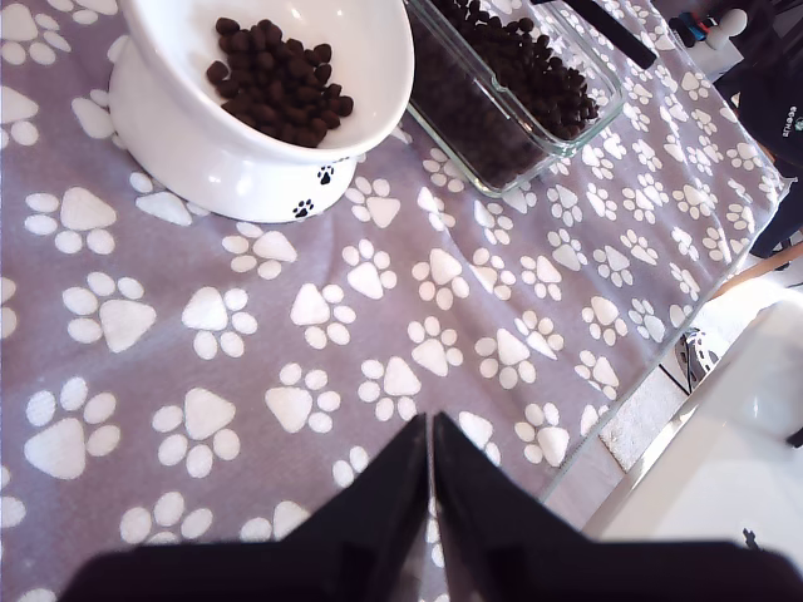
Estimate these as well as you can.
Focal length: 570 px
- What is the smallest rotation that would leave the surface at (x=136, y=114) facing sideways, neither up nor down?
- 13°
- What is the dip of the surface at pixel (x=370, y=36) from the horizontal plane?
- 56°
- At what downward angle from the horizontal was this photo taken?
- 50°
